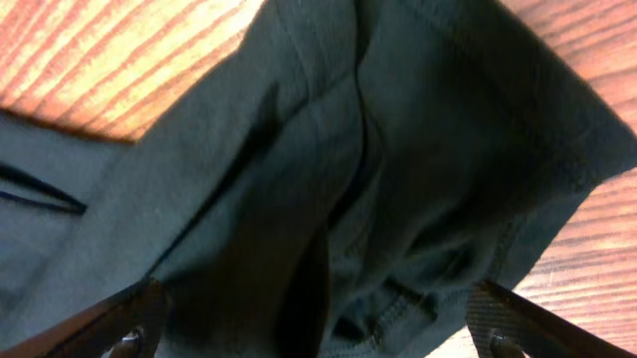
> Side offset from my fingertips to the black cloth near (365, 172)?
Right: 2.0 centimetres.
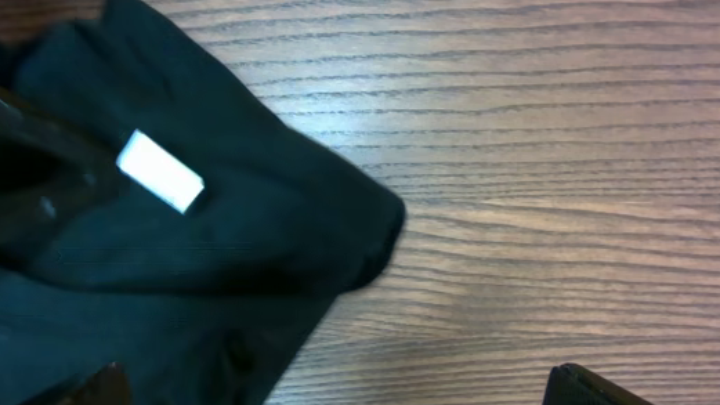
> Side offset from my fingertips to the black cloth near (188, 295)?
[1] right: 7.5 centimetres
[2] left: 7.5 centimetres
[2]
